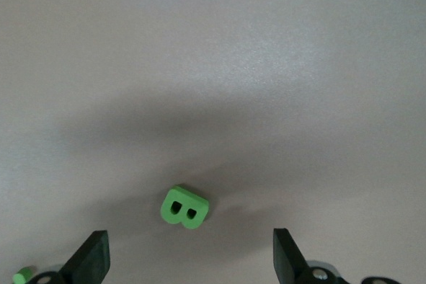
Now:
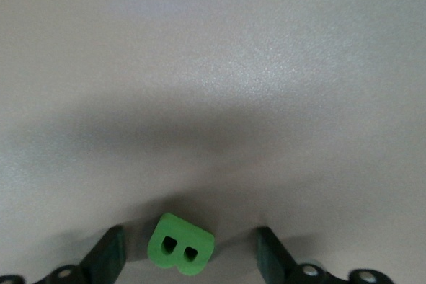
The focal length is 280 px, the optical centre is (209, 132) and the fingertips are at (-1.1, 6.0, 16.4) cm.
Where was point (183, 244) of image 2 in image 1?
[186, 207]
